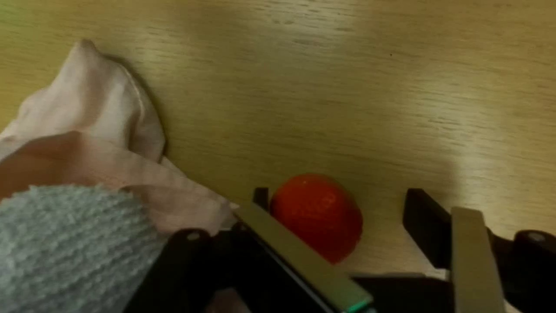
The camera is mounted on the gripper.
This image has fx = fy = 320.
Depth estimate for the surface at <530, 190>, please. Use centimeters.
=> About 16.0 cm.
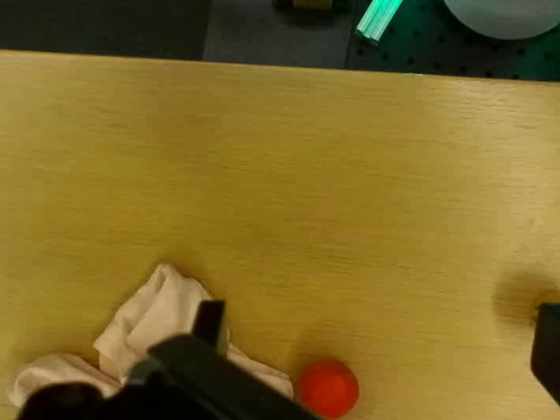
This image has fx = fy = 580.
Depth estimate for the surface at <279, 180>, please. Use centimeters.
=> About 45.1 cm.
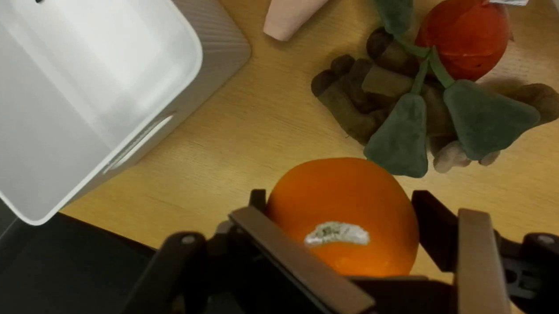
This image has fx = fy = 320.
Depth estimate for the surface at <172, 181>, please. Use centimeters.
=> About 48.6 cm.
